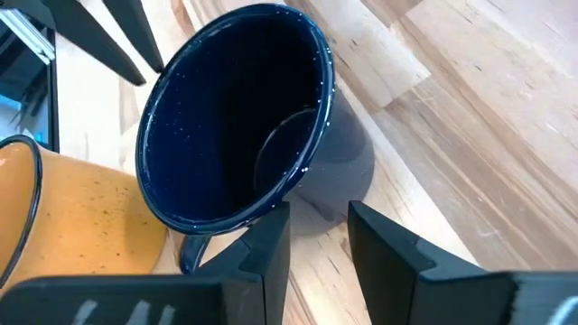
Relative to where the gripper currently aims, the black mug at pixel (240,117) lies 1.7 inches left and 0.8 inches up.
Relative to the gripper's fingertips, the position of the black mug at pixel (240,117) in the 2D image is higher.
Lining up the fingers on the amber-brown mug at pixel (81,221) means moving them 5.5 inches left and 1.5 inches down.
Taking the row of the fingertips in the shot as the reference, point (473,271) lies below it.
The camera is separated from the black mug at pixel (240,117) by 6.8 inches.
